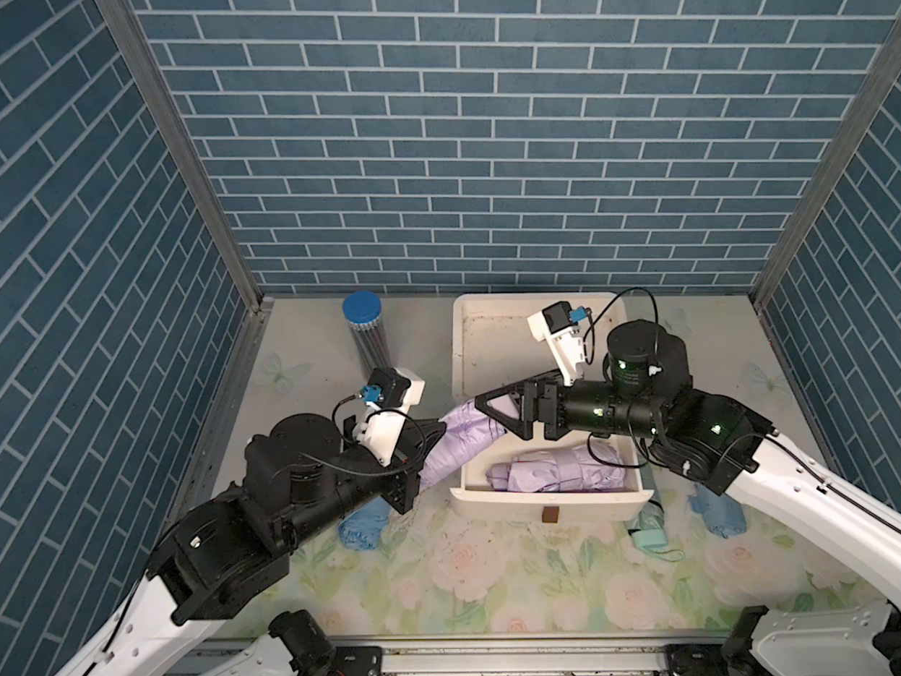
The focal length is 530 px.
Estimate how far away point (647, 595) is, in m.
0.833
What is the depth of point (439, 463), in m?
0.610
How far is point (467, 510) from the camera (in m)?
0.719
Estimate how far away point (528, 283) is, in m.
1.238
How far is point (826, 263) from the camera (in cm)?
104.5
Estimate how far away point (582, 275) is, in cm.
123.2
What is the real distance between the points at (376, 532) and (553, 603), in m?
0.300
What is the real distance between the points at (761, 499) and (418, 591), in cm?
56.1
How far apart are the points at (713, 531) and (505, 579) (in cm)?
35.1
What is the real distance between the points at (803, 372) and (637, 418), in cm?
78.2
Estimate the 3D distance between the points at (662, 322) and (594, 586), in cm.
60.2
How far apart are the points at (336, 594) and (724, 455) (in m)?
0.640
